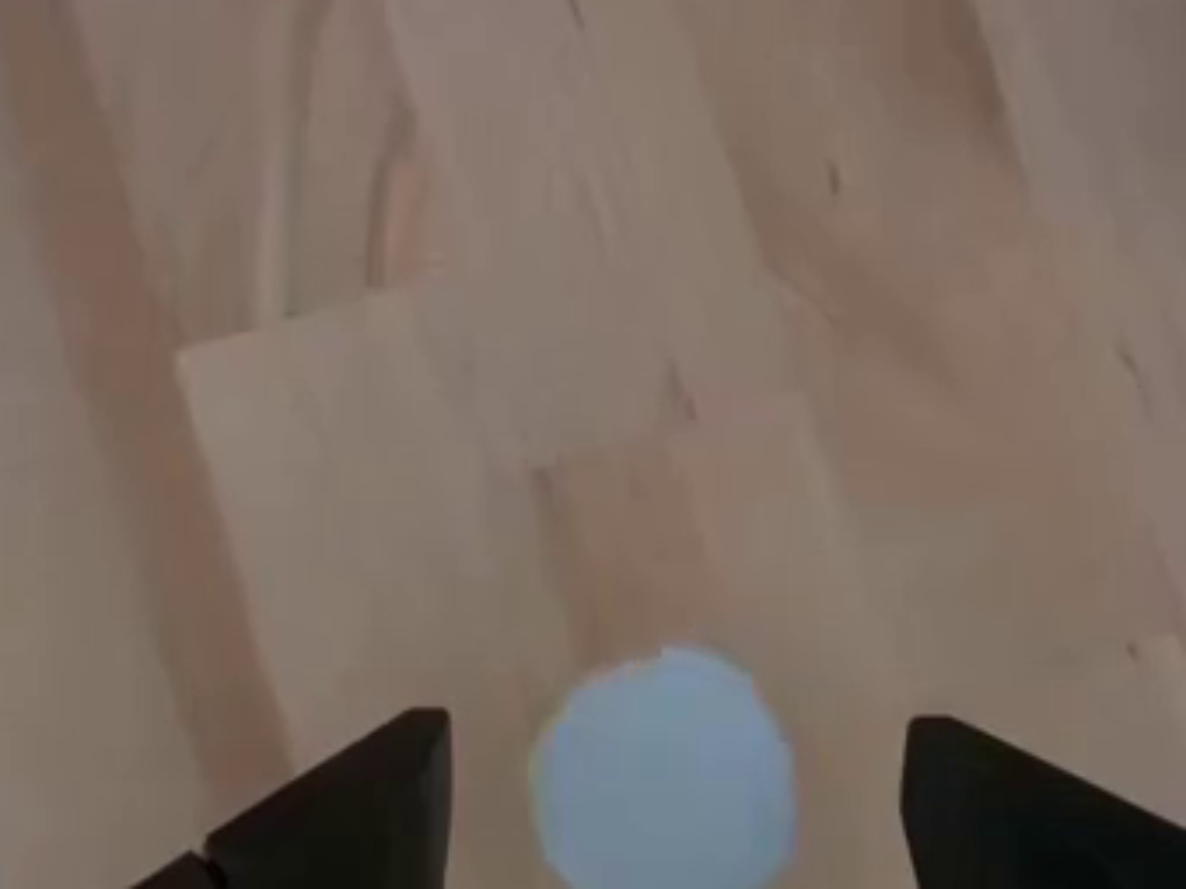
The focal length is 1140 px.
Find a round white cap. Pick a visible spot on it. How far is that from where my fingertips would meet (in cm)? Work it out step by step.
Where the fingertips would meet: pixel (697, 779), depth ~ 11.0 cm
Round white cap: pixel (662, 782), depth ~ 11.6 cm
Ahead = object depth - fingertip depth = 11.6 - 11.0 = 0.6 cm
Right of the fingertips ~ -0.3 cm
Down from the fingertips ~ 0.2 cm
Straight-line distance = sqrt(ahead**2 + right**2 + down**2) = sqrt(0.6**2 + (-0.3)**2 + 0.2**2) = 0.7 cm
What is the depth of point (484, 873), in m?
0.180
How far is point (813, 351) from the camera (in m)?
0.189
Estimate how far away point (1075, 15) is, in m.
0.195
